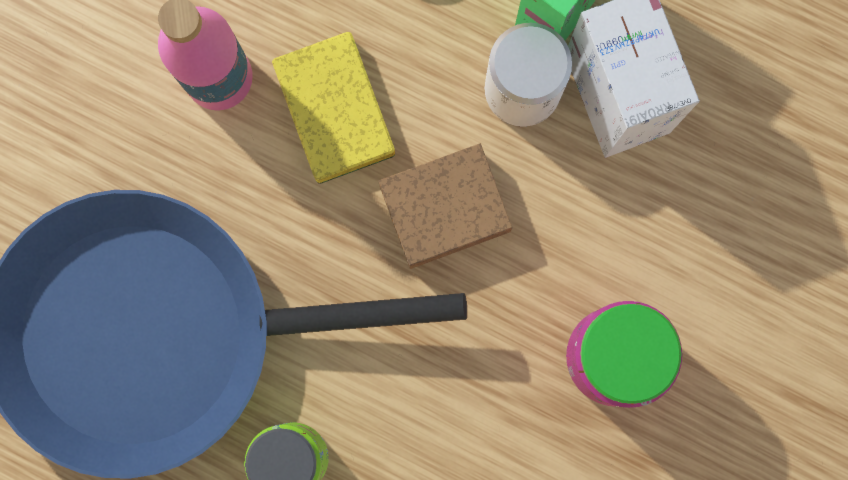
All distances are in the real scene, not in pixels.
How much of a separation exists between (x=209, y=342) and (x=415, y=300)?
0.189 meters

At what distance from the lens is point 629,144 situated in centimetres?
142.4

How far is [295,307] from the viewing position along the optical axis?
1.411 m

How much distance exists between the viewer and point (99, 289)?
144.9 cm

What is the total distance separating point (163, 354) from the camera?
144.4 cm

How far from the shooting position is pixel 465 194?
4.647 ft

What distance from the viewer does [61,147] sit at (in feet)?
4.803

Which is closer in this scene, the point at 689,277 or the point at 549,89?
the point at 549,89

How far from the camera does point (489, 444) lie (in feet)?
4.723

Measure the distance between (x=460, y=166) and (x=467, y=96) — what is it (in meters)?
0.079

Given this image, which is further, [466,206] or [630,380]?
[466,206]

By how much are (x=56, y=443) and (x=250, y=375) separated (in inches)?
6.76

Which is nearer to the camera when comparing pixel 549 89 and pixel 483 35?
pixel 549 89

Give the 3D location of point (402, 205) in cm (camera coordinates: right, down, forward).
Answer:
(-1.8, -2.9, 141.6)

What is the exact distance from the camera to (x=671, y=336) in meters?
1.327

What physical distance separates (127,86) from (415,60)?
0.251 metres

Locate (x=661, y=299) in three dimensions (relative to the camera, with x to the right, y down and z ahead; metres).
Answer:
(0.203, 0.051, 1.450)
